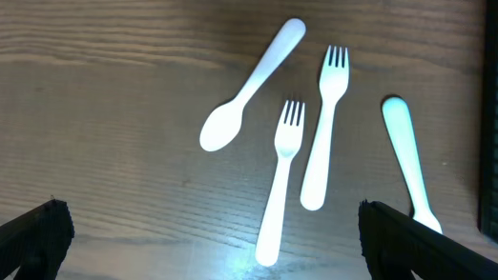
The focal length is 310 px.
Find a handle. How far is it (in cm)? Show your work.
Pixel: (288, 37)
Edges: (239, 102), (301, 20)
Apparent size = sqrt((301 - 239)^2 + (102 - 20)^2) = 103 px
Physical size ≈ 10.4 cm
Distance = focal length * physical size / apparent size = 310 * 10.4 / 103 = 31.3 cm
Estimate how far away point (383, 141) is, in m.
0.290
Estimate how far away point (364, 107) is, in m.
0.296
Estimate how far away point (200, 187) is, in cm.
31.8
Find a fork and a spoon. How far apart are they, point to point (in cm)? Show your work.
Fork: at (335, 70), depth ≈ 29.8 cm
Spoon: at (222, 124), depth ≈ 31.6 cm
Gap in the image plane ≈ 12.0 cm
Depth gap = 31.6 - 29.8 = 1.8 cm
Distance = sqrt(gap in the image plane^2 + depth gap^2) = sqrt(12.0^2 + 1.8^2) = 12.1 cm
